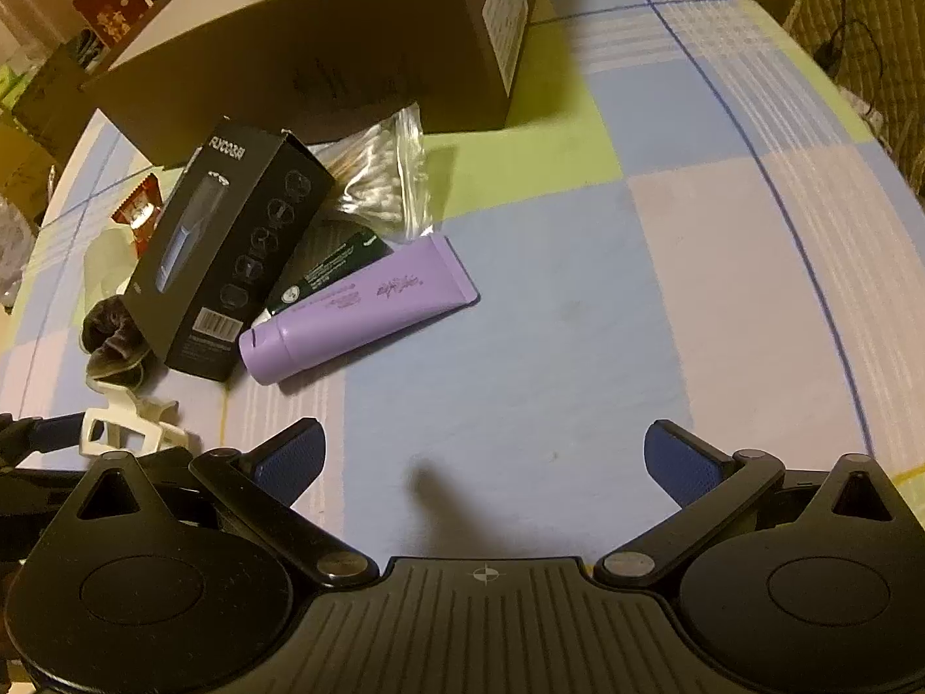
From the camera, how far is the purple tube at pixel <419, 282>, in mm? The depth is 222 mm.
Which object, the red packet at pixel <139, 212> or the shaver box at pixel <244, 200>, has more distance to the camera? The red packet is farther.
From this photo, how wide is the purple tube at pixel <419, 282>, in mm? It's about 32 mm across.
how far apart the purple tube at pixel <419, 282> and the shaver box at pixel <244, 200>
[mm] Somewhere around 92 mm.
